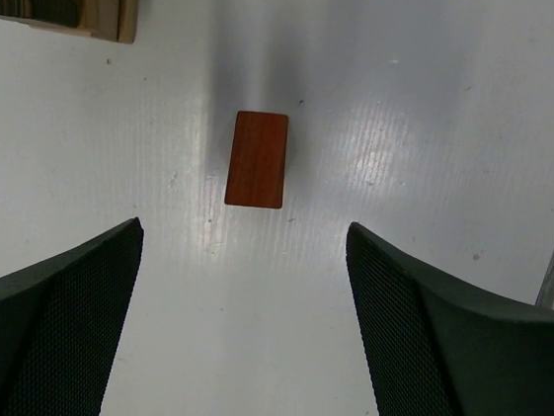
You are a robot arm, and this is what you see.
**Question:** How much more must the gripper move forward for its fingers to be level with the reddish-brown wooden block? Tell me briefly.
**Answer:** About 6.5cm, forward only.

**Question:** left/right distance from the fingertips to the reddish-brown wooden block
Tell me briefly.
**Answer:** 0.7cm to the right.

